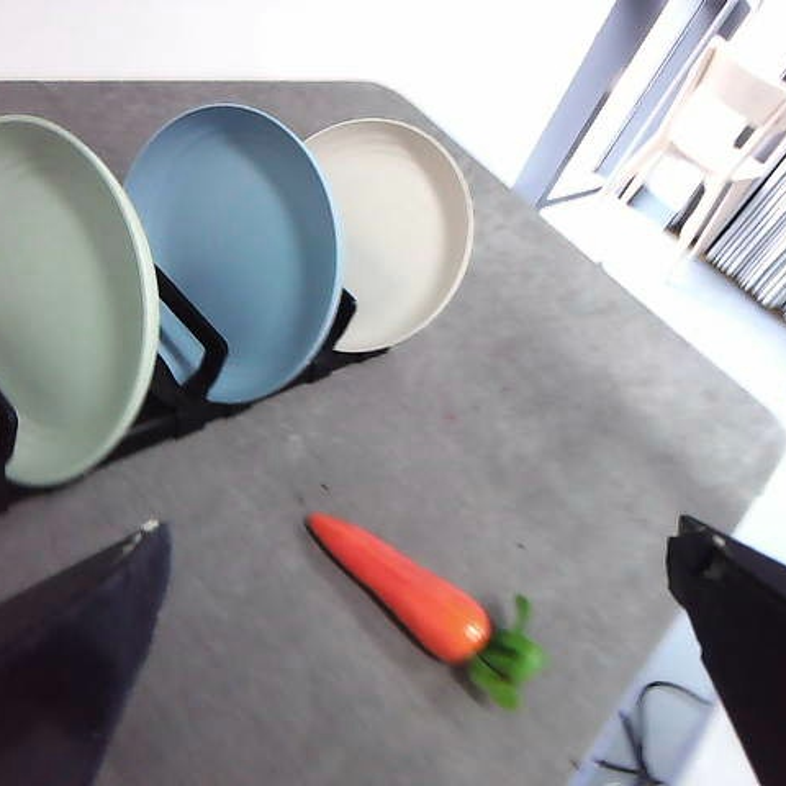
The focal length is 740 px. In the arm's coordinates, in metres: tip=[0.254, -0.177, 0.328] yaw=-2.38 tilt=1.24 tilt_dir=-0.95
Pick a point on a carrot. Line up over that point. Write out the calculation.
Carrot: at (438, 613)
Spot straight below the gripper: below the picture
Error right in the picture ≈ 0.128 m
Error up in the picture ≈ 0.189 m
Picture right, in the arm's axes = (cos(yaw), sin(yaw)) = (cos(-2.38), sin(-2.38)) = (-0.724, -0.690)
Picture up, in the arm's axes = (-sin(yaw), cos(yaw)) = (0.690, -0.724)
Move = error right × picture right + error up × picture up = 0.128 × (-0.724, -0.690) + 0.189 × (0.690, -0.724) = (0.038, -0.225) m
New position = tip + move = (0.254, -0.177) + (0.038, -0.225) = (0.292, -0.402) m
Length of the move = √(0.038² + (-0.225)²) = 0.228 m
Lined up before the move (within 0.02 m)? 0.228 ≥ 0.02, so no
